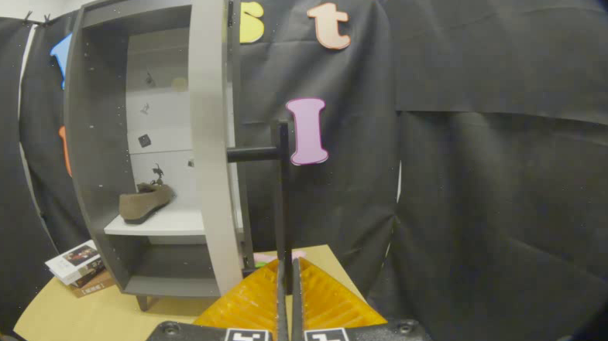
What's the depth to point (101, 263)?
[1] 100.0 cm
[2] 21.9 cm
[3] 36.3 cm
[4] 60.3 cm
[2]

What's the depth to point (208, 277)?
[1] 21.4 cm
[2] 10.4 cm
[1]

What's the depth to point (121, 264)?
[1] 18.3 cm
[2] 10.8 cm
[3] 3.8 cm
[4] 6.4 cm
[1]

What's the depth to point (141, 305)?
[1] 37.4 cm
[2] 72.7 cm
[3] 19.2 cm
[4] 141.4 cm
[3]

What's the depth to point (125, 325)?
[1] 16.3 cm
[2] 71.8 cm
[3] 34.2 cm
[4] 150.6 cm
[1]

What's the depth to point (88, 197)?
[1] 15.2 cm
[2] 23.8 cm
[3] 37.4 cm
[1]

